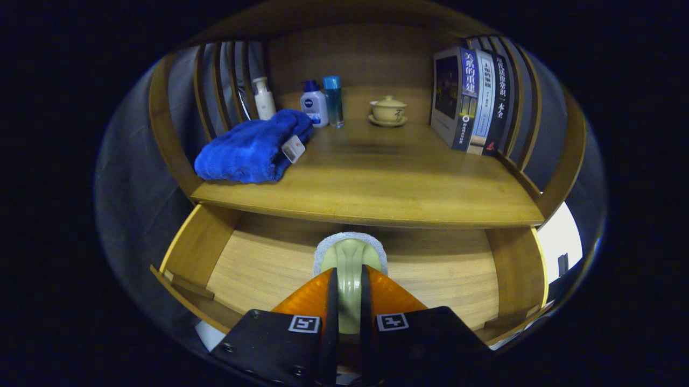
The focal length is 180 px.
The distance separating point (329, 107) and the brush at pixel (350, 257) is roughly 359 millimeters.
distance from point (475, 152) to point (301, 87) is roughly 459 millimeters
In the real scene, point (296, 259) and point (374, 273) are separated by 168 millimeters, point to point.
